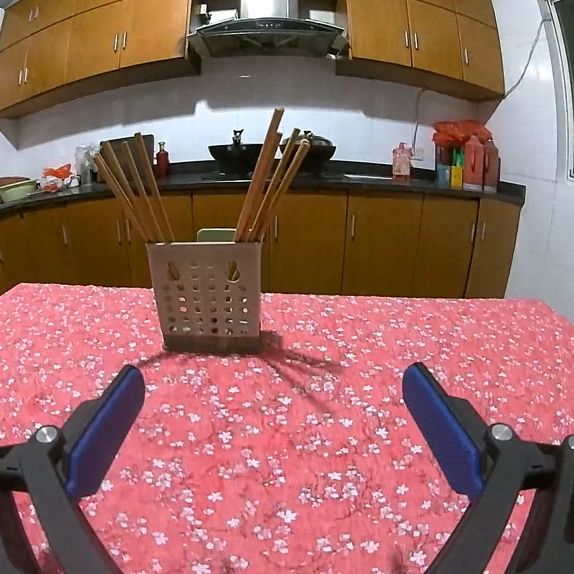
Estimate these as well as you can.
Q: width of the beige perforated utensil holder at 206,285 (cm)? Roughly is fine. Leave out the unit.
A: 13
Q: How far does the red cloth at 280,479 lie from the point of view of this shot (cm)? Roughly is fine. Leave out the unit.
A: 22
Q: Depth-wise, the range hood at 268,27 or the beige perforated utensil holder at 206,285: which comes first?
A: beige perforated utensil holder
